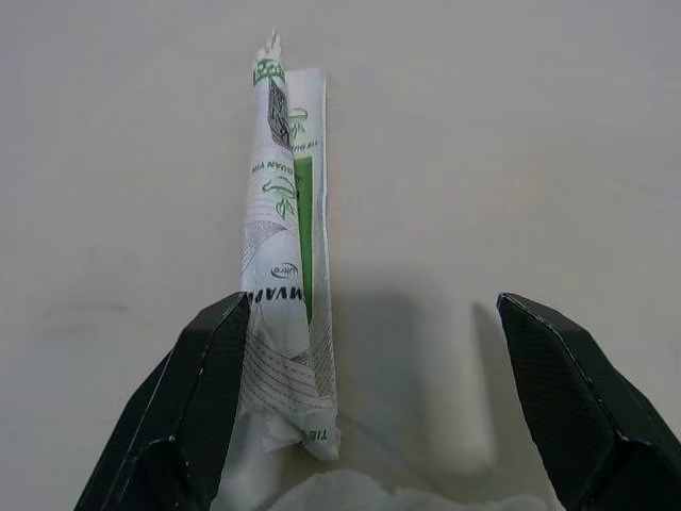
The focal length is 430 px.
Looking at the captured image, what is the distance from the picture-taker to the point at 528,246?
14.5 cm

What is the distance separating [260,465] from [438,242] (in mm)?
86

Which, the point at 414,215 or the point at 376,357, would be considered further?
the point at 414,215

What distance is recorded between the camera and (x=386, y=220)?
14.9 centimetres

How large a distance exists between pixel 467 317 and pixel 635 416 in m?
0.07

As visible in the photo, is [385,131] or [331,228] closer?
[331,228]

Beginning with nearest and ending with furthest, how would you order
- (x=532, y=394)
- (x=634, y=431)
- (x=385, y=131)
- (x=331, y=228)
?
(x=634, y=431)
(x=532, y=394)
(x=331, y=228)
(x=385, y=131)

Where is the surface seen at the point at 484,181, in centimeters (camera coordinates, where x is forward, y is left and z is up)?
(15.8, -5.3, 2.5)

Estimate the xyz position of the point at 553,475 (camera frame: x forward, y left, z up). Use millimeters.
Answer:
(79, -39, -41)

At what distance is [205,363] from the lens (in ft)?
0.25

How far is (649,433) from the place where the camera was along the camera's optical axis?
0.210 feet

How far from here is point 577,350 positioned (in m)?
0.08

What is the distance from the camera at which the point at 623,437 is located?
0.208ft

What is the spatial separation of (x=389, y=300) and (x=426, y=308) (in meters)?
0.01

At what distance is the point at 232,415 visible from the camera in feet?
0.29

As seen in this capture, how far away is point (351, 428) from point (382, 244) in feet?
0.19

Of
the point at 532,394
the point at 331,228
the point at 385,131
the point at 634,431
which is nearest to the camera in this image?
the point at 634,431

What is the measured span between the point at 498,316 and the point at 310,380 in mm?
61

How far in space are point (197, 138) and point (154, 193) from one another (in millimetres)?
28

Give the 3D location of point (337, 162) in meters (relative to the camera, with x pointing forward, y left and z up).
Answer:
(0.161, 0.001, 0.032)

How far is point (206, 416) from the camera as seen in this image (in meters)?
0.07

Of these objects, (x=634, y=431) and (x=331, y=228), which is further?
(x=331, y=228)

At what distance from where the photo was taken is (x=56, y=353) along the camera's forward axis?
12.7 centimetres
